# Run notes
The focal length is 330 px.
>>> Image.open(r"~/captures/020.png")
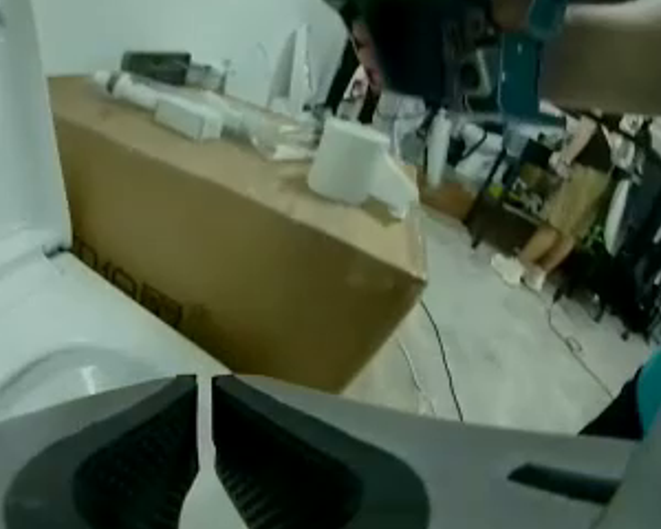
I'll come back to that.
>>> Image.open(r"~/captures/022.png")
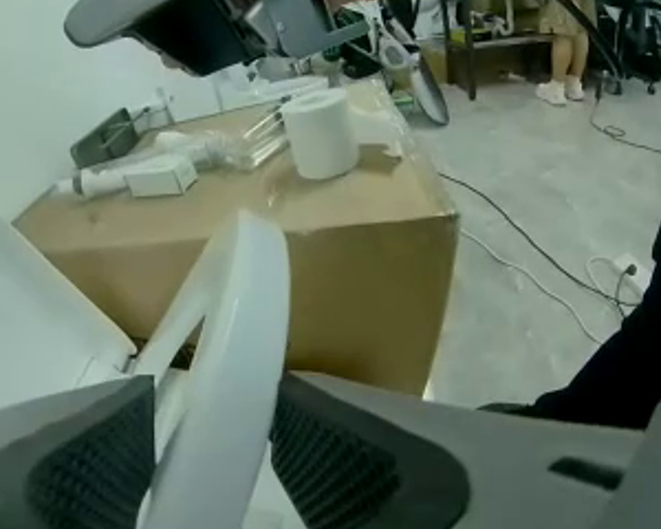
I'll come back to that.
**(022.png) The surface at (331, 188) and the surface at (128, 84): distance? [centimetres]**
95.3 cm

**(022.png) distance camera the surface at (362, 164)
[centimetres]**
47.6 cm

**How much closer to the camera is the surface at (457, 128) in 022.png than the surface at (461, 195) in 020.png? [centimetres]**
98.6 cm

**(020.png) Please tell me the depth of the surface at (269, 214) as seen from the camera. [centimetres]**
36.5 cm

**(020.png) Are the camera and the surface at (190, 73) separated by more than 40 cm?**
yes

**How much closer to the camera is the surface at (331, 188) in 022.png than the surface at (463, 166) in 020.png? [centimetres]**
272.1 cm

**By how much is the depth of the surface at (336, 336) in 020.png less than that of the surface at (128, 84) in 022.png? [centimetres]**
47.0 cm

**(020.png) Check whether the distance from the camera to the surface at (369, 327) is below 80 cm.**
yes

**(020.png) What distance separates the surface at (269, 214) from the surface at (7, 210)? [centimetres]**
37.1 cm

